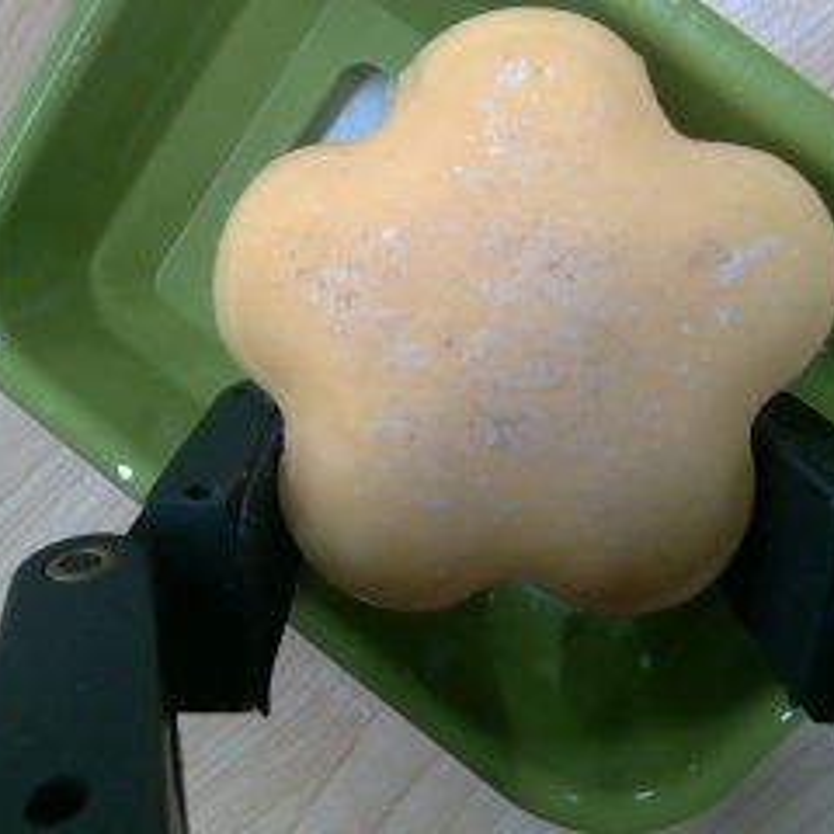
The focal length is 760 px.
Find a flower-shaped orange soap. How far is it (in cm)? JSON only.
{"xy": [529, 283], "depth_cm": 6.7}
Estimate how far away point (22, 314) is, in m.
0.099
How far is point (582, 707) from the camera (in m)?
0.114
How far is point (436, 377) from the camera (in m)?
0.070
